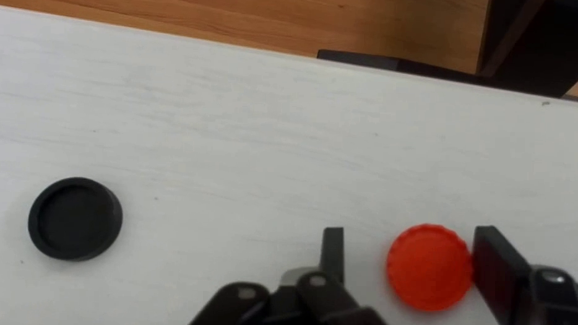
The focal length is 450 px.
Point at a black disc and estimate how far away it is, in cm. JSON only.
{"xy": [75, 218], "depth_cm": 17.0}
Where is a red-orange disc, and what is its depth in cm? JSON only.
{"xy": [429, 268], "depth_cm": 16.8}
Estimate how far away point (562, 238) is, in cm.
17.6
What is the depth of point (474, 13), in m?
0.95
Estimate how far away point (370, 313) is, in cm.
10.1
